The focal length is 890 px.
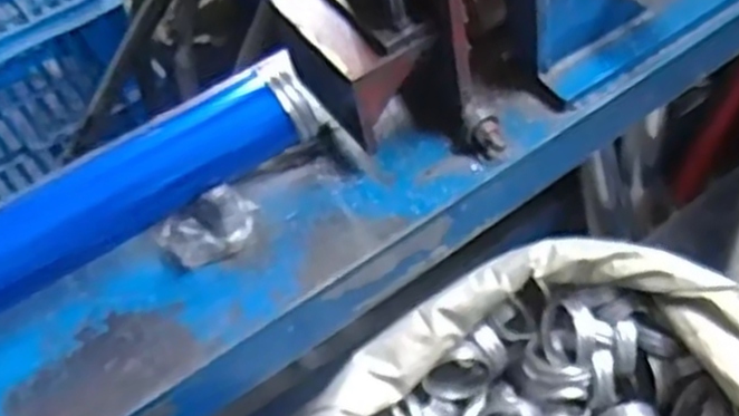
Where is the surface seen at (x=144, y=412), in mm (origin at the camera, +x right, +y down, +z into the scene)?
(-123, 116, 549)

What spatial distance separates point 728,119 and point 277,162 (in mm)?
615

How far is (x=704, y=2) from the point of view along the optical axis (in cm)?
65.3

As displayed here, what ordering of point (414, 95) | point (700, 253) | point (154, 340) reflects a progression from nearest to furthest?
point (154, 340) → point (414, 95) → point (700, 253)

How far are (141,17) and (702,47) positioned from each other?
483 millimetres

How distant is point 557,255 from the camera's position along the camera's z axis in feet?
2.115

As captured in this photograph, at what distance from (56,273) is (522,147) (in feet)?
0.990

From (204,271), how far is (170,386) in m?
0.076

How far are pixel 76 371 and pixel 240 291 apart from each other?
99 mm

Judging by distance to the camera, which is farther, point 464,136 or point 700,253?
point 700,253

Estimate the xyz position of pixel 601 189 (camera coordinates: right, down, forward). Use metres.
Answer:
(0.259, -0.021, 0.970)

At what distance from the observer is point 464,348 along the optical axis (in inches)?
27.07

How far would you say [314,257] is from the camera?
0.584 meters

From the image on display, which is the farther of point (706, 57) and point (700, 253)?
point (700, 253)

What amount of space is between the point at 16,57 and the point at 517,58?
526 mm

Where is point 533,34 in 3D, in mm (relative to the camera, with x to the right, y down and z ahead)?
(112, -120, 600)

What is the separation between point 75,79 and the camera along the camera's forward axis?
3.179ft

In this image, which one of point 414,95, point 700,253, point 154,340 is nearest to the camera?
point 154,340

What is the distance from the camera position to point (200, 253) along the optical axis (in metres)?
0.589

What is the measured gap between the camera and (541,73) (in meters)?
0.627

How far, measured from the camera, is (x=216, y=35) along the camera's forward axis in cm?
111.0

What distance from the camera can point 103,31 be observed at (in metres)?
0.947

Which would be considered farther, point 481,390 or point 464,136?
point 481,390
